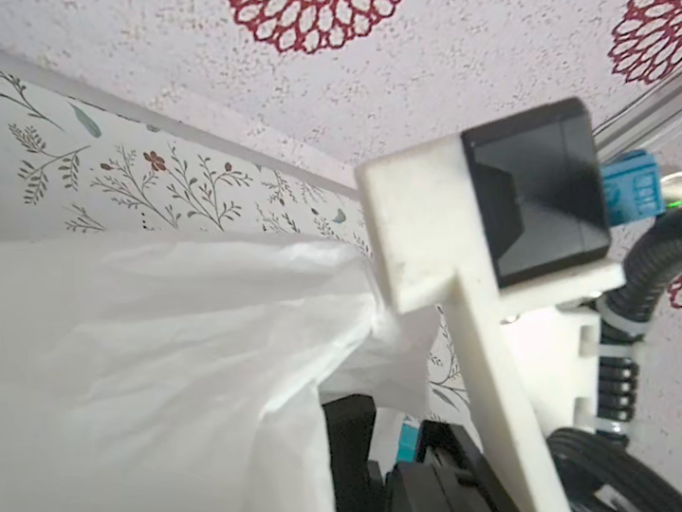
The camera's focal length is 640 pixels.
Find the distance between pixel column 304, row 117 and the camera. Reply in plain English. The distance from the camera to pixel column 304, row 117 is 67.1 centimetres.
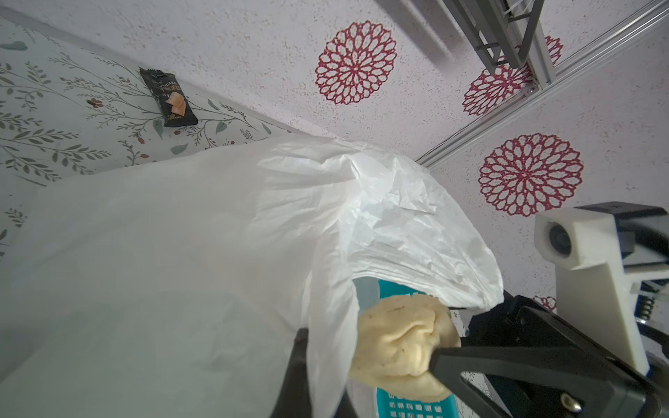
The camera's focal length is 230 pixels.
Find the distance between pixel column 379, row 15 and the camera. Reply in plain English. The distance from the camera to pixel column 379, row 15 is 42.0 centimetres.
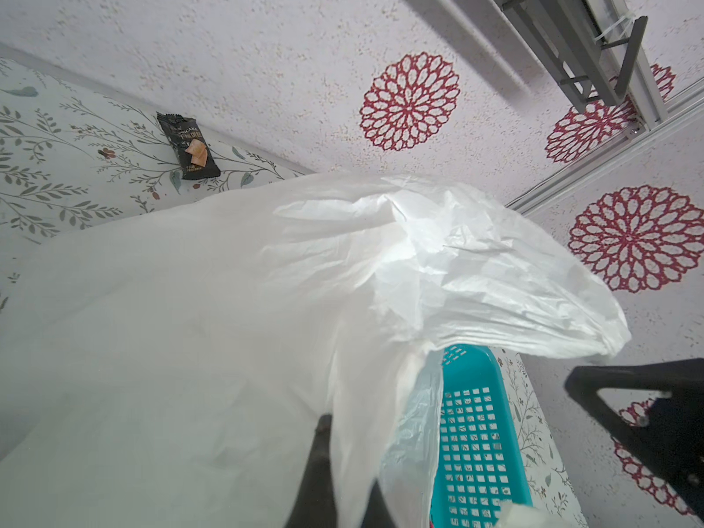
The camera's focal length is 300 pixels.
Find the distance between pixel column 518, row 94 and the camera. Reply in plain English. The distance from the camera to pixel column 518, row 94 is 54.0 centimetres.
